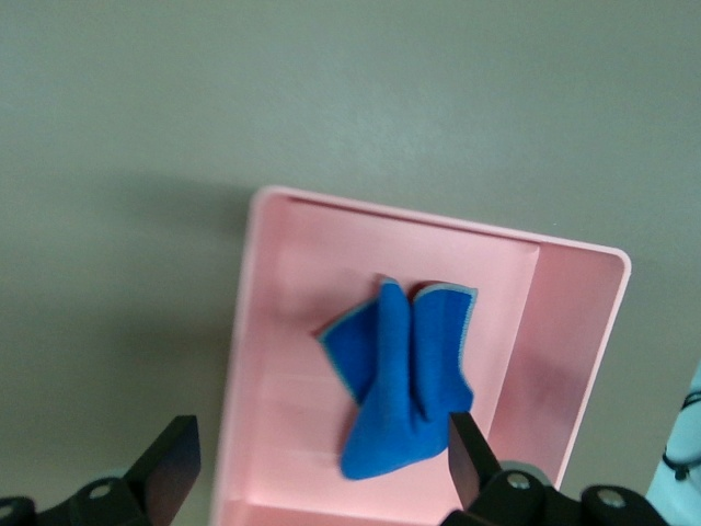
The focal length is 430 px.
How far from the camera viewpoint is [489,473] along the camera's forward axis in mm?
112

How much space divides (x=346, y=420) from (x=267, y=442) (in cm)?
7.7

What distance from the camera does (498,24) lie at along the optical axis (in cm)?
32.8

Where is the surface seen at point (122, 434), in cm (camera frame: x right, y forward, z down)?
(-21.4, 38.9, 15.7)

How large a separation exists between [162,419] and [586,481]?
1.381 ft

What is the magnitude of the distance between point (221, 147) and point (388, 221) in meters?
0.148

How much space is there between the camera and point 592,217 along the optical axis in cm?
36.6

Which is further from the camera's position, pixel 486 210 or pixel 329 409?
pixel 329 409

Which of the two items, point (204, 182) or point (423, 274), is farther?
point (423, 274)

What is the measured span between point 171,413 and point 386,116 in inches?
12.74

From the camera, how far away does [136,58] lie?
0.321m

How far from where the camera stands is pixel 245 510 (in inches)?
15.67

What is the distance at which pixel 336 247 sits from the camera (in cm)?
36.2

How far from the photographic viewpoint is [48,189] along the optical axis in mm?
338

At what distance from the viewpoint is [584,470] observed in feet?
1.386

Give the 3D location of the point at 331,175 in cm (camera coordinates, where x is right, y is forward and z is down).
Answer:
(-1.8, 34.7, -7.3)

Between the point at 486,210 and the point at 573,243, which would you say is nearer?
the point at 573,243

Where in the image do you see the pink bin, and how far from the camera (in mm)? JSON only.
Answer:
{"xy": [245, 363], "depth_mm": 292}
